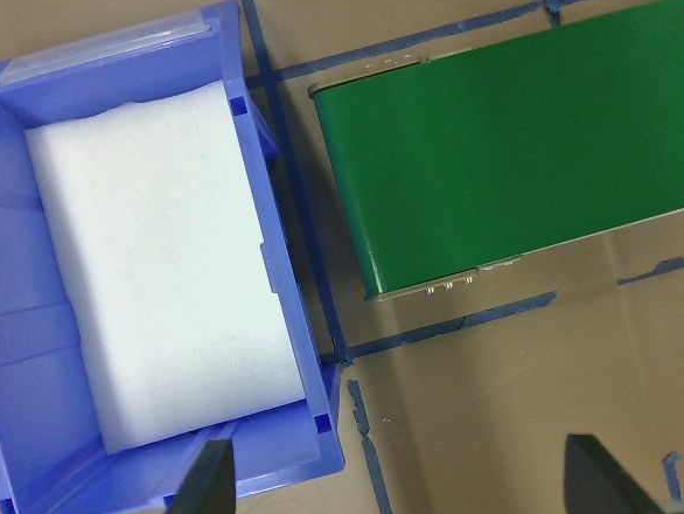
How far does pixel [91, 41] lie from the point of view of this shot?
approx. 39.5 cm
Checking: how far is pixel [159, 301] from my camera right now?
approx. 41.9 cm
Does pixel [131, 20] lie beyond 20 cm of the camera?
yes
Please give distance of pixel [131, 20] from pixel [159, 301].
approx. 23.5 cm
